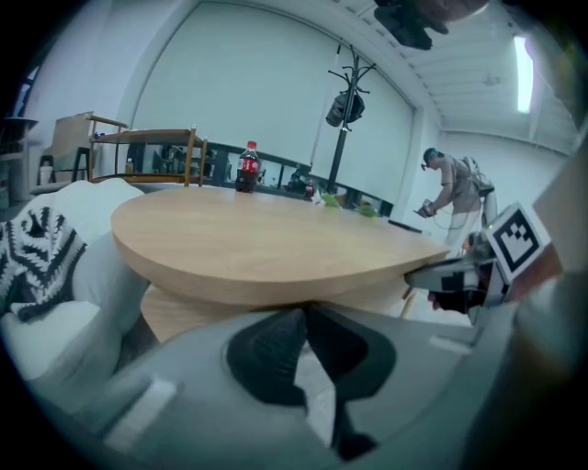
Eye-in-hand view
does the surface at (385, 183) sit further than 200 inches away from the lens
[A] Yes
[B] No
[B] No
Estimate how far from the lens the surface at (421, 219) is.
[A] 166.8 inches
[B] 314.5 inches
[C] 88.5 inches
[C] 88.5 inches
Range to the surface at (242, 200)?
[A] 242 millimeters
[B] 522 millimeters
[A] 242 millimeters
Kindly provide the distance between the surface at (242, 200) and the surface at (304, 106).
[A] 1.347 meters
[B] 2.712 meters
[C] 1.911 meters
[A] 1.347 meters
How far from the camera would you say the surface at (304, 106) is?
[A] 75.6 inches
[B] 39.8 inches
[B] 39.8 inches
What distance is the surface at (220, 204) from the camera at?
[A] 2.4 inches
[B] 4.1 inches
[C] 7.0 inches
[C] 7.0 inches
